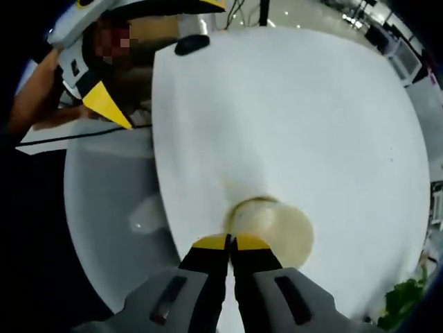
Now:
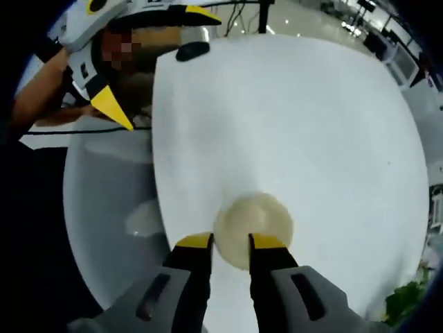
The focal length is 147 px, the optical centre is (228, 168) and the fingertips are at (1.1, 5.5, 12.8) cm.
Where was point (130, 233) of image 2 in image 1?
[133, 229]
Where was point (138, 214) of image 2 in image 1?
[142, 211]
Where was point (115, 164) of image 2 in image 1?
[116, 161]
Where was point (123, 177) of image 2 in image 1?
[125, 175]
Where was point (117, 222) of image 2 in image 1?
[120, 220]
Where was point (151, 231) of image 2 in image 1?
[154, 226]
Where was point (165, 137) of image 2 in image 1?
[166, 133]
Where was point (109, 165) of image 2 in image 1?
[109, 163]
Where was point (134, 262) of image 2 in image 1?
[140, 259]
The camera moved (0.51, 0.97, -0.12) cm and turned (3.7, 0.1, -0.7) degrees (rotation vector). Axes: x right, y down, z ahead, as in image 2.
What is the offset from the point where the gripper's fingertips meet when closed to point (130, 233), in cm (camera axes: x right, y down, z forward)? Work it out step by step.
Match in image 1: (133, 229)
Lens distortion: too large to triangulate
Depth by eye ≈ 21.6 cm
Right of the camera ≈ -18.9 cm
Down from the camera ≈ 12.4 cm
From the fingertips = (right, down, depth) - fingertips = (-18.9, 12.4, 21.6) - (1.1, 5.5, 12.8) = (-20.0, 6.9, 8.8) cm
Between the fingers? no
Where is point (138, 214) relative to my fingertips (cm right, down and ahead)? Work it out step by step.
Match in image 1: (142, 211)
Lens distortion: too large to triangulate
Depth by eye ≈ 24.4 cm
Right of the camera ≈ -18.0 cm
Down from the camera ≈ 9.2 cm
From the fingertips = (right, down, depth) - fingertips = (-18.0, 9.2, 24.4) - (1.1, 5.5, 12.8) = (-19.1, 3.7, 11.6) cm
Between the fingers? no
